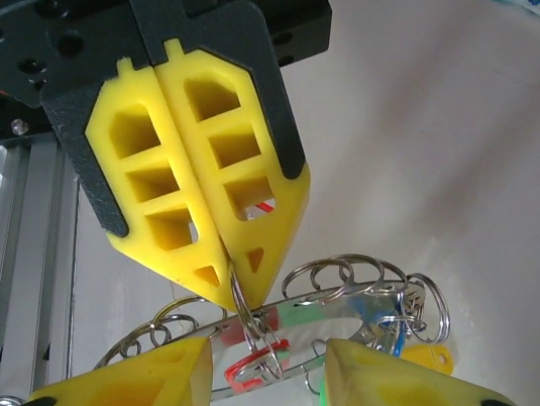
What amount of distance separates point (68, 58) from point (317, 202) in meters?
0.221

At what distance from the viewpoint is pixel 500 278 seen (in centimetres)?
26.0

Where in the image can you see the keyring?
(347, 311)

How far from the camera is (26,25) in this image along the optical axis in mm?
91

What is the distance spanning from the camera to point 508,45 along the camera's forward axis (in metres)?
0.382

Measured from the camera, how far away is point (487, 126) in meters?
0.330

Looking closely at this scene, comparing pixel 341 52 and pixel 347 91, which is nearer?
pixel 347 91

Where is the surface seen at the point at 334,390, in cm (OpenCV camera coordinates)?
(1.4, 3.9, 8.2)

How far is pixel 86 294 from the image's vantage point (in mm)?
262

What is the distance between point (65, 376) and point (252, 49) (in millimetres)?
236

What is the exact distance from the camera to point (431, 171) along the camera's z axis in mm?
308

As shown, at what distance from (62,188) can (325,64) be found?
0.839 feet

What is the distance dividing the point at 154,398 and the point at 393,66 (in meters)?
0.369

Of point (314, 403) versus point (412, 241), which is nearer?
point (314, 403)

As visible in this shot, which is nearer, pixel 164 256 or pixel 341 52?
pixel 164 256

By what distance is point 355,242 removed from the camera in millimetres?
278

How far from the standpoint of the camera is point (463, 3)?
0.420m

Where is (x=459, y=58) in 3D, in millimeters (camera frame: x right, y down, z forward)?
(178, -136, 376)
